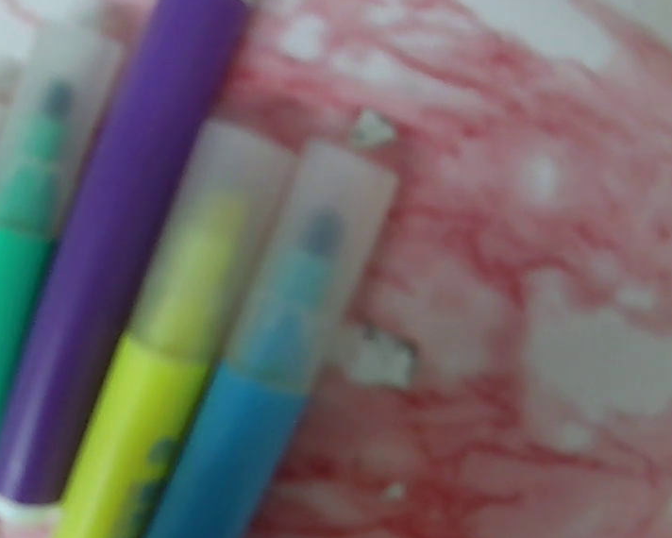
| lens-to-blue pen located at (205, 491) distance (inches) | 3.6 |
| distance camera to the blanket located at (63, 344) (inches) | not visible |
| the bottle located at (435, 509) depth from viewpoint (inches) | not in frame |
